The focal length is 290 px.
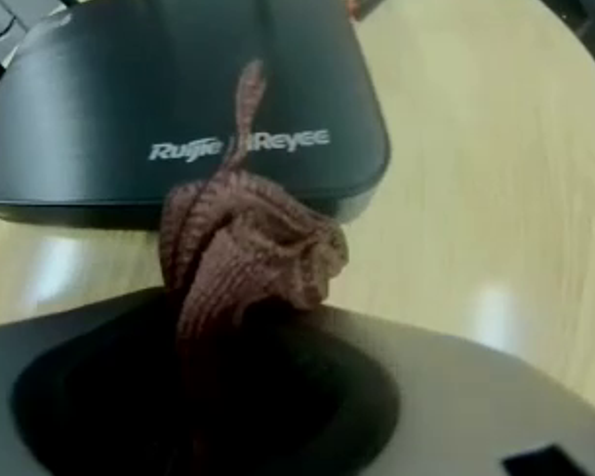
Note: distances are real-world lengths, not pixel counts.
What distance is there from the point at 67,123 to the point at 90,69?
3.8cm

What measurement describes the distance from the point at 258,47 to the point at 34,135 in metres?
0.130

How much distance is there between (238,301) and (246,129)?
0.211ft

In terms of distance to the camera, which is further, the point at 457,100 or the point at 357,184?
the point at 457,100

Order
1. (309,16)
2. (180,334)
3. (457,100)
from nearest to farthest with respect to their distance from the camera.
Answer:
(180,334) → (309,16) → (457,100)

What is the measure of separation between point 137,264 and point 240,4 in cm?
14.8

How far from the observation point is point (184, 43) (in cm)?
11.4

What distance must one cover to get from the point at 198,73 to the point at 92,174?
6.6cm

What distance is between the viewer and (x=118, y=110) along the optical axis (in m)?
0.108

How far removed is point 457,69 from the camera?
156mm

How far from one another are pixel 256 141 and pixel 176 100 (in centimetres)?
4.0

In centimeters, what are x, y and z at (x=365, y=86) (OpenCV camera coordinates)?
(2.9, -5.6, 10.7)

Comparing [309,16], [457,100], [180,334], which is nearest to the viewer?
[180,334]

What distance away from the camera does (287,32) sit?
0.114 m

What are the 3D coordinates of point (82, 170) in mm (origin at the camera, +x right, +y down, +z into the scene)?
(-92, -25, 103)

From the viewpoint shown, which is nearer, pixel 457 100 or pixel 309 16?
pixel 309 16

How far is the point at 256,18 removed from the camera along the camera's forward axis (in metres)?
0.118

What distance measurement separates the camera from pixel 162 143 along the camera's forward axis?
103 mm

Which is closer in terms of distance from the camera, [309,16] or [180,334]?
[180,334]

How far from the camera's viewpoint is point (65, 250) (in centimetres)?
14.0

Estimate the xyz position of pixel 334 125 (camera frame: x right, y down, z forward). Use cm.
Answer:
(1.4, -3.9, 10.2)

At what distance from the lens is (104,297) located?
0.444 ft

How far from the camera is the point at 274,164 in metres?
0.113
